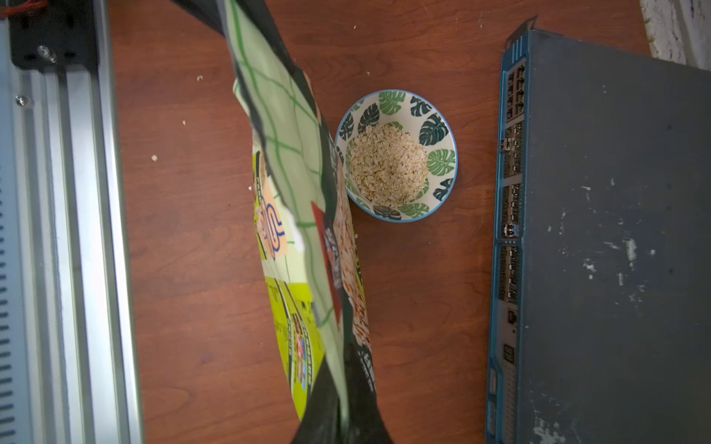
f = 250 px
1. how far away is the bowl at pixel (x=439, y=127) from the camera in this shot
about 25.5 cm
2. Lining up with the bowl at pixel (x=439, y=127) — what's the left/right and up/down move for the gripper?
right: 9.6 cm and up: 5.1 cm
